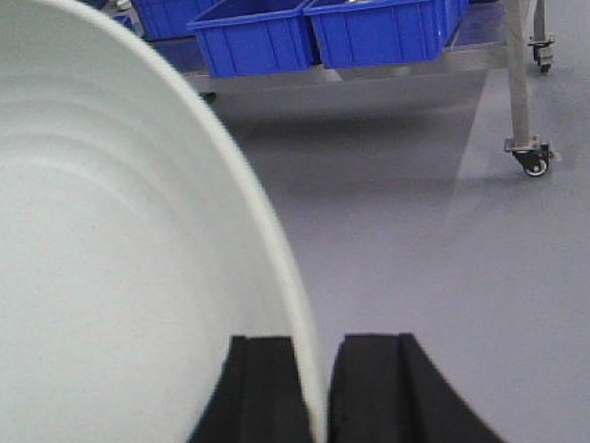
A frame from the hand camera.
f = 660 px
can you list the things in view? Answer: there's a large whitish curved object, black gripper tips, blue bins, a metal rack on casters and a grey floor.
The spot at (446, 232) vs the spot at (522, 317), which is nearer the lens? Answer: the spot at (522, 317)
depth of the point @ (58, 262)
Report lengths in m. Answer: 0.19 metres
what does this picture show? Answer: a big pale, rounded object fills the left side in front of black gripper tips, with a grey floor and a wheeled metal rack holding blue bins behind it.
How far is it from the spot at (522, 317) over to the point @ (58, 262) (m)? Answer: 1.35 metres
